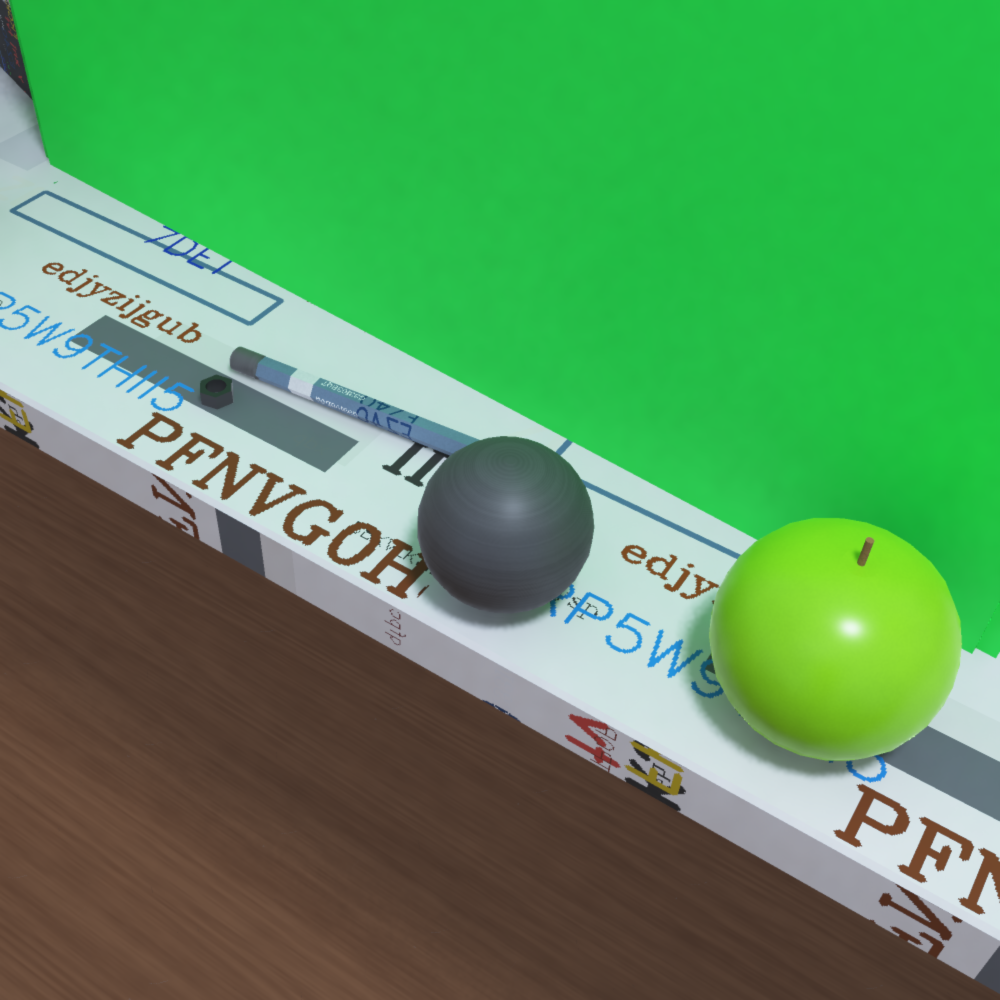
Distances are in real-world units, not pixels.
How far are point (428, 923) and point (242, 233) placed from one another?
682mm

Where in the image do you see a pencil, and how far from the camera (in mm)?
(348,401), 503 mm

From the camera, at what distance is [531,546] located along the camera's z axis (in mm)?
400

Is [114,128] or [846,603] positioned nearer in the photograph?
[846,603]

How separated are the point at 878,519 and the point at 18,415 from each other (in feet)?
1.15

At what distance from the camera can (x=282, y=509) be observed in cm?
47.1

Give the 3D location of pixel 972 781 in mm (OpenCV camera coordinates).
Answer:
(154, 92, 401)

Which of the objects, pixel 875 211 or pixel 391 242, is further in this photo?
pixel 391 242

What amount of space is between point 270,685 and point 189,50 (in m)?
0.79

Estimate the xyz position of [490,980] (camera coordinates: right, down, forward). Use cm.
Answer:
(-0.8, 39.5, 101.2)

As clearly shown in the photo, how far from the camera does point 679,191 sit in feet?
1.32

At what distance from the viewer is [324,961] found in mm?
1017

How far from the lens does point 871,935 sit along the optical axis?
3.465ft

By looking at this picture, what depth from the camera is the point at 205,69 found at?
0.52 m

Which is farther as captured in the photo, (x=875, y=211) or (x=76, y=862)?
(x=76, y=862)

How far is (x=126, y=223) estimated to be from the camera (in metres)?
0.60

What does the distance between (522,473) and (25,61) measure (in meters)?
0.37

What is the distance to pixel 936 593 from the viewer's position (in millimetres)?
370
